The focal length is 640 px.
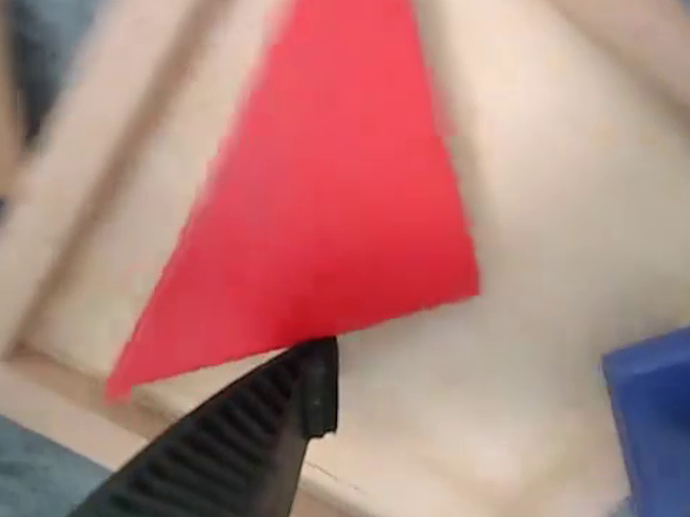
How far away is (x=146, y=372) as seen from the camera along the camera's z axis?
113 mm

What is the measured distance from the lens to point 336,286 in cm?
10.9

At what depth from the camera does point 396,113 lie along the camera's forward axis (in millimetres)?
100

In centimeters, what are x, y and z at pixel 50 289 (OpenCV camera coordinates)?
(-5.1, 0.5, 11.5)

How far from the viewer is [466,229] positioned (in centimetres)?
10.8

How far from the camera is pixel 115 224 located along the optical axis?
113 mm

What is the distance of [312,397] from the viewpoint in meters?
0.111

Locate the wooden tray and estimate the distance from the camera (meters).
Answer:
[617, 36], 0.100 meters

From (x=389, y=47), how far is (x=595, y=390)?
75mm

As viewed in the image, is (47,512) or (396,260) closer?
(396,260)

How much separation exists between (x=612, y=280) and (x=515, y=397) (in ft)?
0.096

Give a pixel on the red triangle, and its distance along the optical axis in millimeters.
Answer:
(333, 193), 103 millimeters

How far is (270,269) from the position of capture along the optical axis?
0.107 m

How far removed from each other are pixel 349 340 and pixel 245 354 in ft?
0.066

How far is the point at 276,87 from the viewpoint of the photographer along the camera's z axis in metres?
0.097

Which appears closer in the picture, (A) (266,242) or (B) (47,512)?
(A) (266,242)

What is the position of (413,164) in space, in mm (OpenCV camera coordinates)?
(11, -15, 103)

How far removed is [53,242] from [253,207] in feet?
0.111

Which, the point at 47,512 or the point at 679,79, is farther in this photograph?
the point at 47,512
